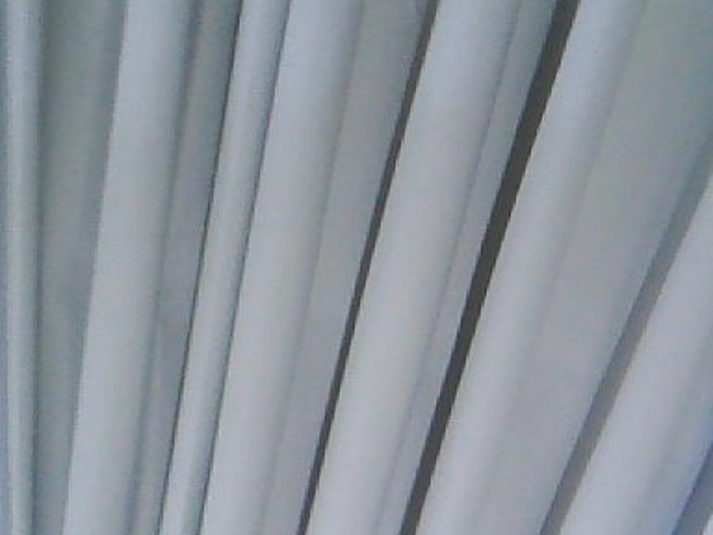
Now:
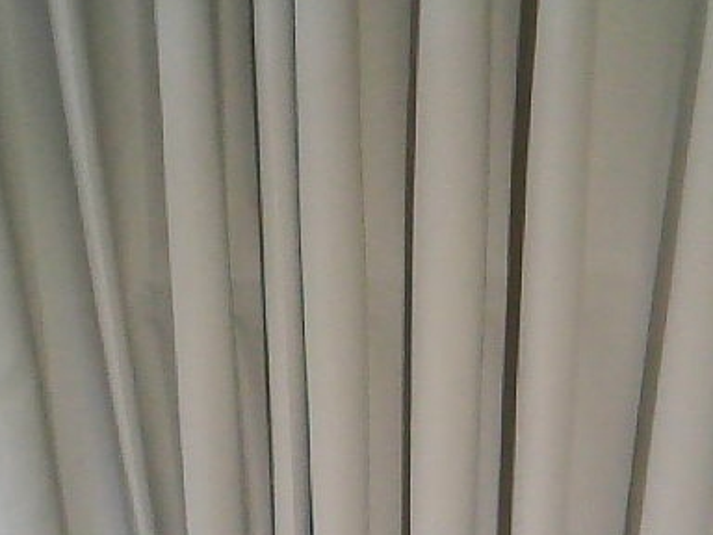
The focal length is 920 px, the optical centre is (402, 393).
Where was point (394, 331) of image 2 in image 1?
[325, 368]
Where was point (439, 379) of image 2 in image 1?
[358, 434]
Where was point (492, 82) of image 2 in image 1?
[485, 146]
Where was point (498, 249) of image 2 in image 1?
[451, 314]
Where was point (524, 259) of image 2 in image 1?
[474, 335]
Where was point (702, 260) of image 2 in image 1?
[651, 381]
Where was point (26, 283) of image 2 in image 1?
out of view
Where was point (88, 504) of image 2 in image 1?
out of view
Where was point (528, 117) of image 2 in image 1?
[513, 193]
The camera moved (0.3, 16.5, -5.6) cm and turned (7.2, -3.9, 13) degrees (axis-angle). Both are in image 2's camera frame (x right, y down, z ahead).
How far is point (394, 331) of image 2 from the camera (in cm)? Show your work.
In image 1: (325, 368)
Lens distortion: small
Corrected for the turn = (325, 368) rotated by (-7.2, 3.9, -13) degrees = (397, 494)
Disparity in y = 494 - 331 = 163 px
Pixels from centre = 494 - 393 = 101 px
Depth = (focal length * move down - pixels from centre * move ahead) / disparity = (920 * 16.5 - 101 * (-5.6)) / 163 = (15180 - (-565.6)) / 163 = 15745.6 / 163 = 96.6 cm
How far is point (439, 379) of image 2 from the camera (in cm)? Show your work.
In image 1: (358, 434)
Lens distortion: small
Corrected for the turn = (358, 434) rotated by (-7.2, 3.9, -13) degrees = (444, 552)
Disparity in y = 552 - 379 = 173 px
Pixels from centre = 552 - 393 = 159 px
Depth = (focal length * move down - pixels from centre * move ahead) / disparity = (920 * 16.5 - 159 * (-5.6)) / 173 = (15180 - (-890.4)) / 173 = 16070.4 / 173 = 92.9 cm
